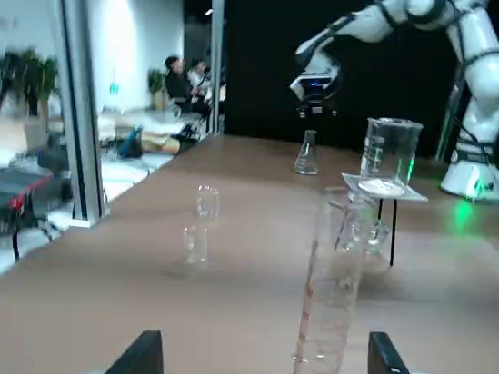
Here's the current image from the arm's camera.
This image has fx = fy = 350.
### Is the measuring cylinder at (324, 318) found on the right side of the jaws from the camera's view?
Yes.

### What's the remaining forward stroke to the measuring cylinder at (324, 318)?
It's 53 mm.

